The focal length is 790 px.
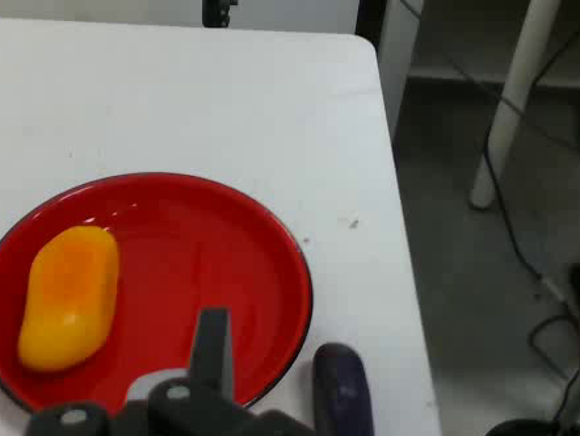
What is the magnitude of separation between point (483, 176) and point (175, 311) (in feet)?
4.228

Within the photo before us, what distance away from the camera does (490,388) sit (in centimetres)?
149.4

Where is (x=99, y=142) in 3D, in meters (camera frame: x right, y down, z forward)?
(-0.172, -0.068, 0.714)

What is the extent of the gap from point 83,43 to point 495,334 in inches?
42.05

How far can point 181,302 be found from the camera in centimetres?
59.6

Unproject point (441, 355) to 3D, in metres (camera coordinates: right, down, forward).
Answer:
(0.292, 0.265, 1.533)

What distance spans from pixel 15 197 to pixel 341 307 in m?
0.286

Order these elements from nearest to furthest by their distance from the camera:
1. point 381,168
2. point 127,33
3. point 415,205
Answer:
1. point 381,168
2. point 127,33
3. point 415,205

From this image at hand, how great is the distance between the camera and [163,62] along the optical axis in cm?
80.2

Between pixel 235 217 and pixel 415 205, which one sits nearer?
pixel 235 217

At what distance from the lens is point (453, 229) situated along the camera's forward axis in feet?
5.796

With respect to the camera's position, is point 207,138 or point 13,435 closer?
point 13,435

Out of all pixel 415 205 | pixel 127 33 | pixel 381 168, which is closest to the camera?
pixel 381 168

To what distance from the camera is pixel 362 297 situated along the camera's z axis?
2.048 feet

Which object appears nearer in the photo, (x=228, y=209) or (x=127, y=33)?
(x=228, y=209)

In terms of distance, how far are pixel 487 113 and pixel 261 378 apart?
1.647 meters

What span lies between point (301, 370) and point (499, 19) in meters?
1.491

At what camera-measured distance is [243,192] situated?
690 mm

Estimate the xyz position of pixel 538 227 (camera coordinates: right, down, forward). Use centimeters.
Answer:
(55.5, 2.2, 179.1)

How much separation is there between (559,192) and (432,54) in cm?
43.9

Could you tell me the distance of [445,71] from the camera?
1.935 m

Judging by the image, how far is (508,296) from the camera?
1.650 metres

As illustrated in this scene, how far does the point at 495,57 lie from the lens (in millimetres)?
1818
